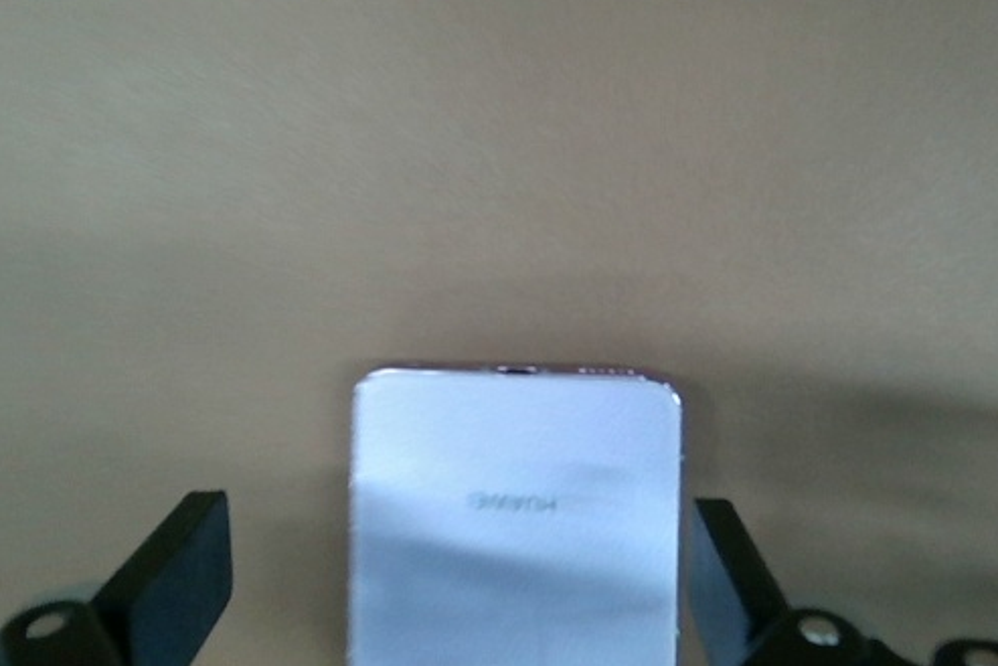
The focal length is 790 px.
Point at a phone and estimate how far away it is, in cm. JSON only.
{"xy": [511, 588], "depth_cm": 18.1}
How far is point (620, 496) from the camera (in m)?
0.180
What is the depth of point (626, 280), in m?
0.195
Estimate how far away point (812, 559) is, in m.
0.192
